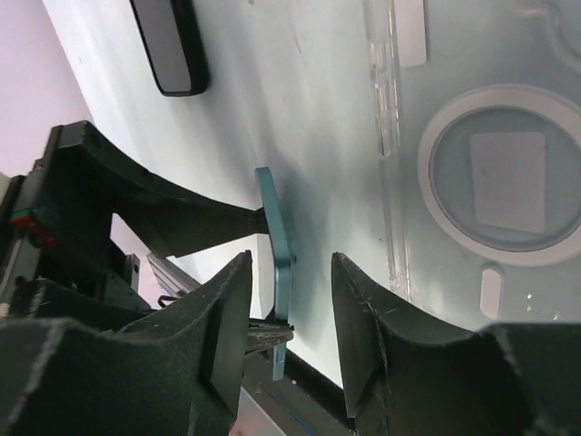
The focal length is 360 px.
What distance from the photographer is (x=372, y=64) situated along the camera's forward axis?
0.411 feet

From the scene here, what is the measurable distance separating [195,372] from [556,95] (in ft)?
0.341

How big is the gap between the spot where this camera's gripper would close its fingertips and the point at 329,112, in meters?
0.065

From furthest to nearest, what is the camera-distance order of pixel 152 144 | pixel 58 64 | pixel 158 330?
pixel 58 64 → pixel 152 144 → pixel 158 330

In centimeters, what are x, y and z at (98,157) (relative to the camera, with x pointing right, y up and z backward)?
(-9.6, 3.1, -17.2)

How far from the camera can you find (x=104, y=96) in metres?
0.487

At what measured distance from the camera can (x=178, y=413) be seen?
2.48 inches

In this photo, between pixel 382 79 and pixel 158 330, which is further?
pixel 382 79

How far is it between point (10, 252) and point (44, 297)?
3.3 centimetres

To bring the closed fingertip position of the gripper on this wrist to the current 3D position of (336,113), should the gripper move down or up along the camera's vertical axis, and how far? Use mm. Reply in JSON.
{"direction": "up", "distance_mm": 61}

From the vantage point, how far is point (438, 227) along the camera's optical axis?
131mm

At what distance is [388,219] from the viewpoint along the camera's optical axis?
0.150m

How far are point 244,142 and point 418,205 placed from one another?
125 mm

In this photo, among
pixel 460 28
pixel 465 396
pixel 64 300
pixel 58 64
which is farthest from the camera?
pixel 58 64

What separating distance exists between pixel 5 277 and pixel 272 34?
0.145m

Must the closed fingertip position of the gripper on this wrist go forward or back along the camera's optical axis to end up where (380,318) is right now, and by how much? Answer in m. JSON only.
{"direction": "back", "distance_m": 0.068}

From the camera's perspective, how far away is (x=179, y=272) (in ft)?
1.844

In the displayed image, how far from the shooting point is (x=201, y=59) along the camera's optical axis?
215 millimetres

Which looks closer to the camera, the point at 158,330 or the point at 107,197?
the point at 158,330

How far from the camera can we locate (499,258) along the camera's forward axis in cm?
11.6

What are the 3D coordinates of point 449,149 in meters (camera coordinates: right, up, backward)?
(0.051, 0.023, -0.115)

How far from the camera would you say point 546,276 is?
106mm

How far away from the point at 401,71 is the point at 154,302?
79.0 cm

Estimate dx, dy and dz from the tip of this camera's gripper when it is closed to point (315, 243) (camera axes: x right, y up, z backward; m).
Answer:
(0.013, 0.003, -0.054)

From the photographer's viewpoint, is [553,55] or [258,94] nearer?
[553,55]

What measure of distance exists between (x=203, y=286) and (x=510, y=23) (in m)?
0.108

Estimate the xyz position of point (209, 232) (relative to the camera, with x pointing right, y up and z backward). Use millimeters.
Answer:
(-55, -8, -228)
